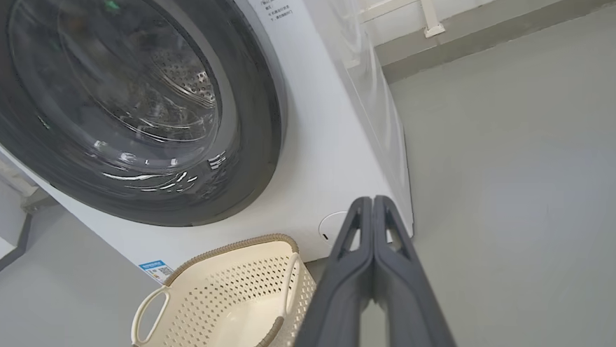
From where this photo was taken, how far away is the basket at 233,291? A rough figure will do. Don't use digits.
Seven hundred ten millimetres.
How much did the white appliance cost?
Can't tell from the photo
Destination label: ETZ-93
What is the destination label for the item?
ETZ-93
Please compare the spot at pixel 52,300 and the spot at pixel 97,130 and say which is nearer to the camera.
The spot at pixel 97,130.
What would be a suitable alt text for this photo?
A gripper points down near a white front-loading washing machine and a cream basket on a grey floor.
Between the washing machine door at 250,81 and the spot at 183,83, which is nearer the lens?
The washing machine door.
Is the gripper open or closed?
Closed
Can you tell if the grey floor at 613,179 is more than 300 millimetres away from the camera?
Yep.
